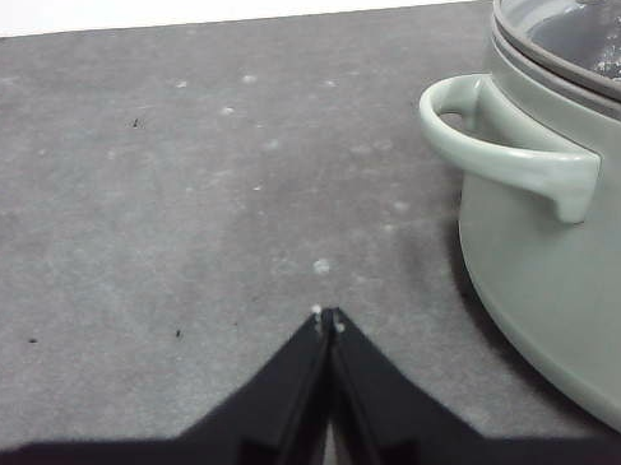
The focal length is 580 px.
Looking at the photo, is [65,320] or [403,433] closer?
[403,433]

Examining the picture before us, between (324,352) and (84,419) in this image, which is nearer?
(324,352)

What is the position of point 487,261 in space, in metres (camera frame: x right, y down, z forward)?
(0.076, 0.013, 0.245)

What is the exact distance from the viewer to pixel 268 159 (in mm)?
432

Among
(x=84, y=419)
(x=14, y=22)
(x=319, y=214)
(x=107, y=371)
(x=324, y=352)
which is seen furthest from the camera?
(x=14, y=22)

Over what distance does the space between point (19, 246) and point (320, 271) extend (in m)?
0.19

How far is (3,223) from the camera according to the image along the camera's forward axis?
38.7 cm

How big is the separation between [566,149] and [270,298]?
0.18m

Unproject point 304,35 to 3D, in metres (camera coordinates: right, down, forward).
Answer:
(-0.007, -0.228, 0.659)

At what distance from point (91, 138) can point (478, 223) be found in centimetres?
35.0

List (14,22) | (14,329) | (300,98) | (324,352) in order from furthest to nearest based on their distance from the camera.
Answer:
(14,22) → (300,98) → (14,329) → (324,352)

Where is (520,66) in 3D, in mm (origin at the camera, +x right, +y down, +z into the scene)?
(74, -59, 201)

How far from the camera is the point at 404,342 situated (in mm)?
281

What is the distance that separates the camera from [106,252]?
0.35 m

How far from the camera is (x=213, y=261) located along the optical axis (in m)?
0.34

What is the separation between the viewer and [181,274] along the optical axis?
333 mm

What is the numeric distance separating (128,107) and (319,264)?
0.949 ft

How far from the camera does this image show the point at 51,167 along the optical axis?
44.5 cm

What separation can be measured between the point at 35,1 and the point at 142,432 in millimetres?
628

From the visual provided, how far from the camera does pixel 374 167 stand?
41.3 centimetres

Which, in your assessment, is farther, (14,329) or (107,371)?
(14,329)

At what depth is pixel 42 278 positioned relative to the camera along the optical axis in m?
0.34

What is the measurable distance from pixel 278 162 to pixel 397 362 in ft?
0.67
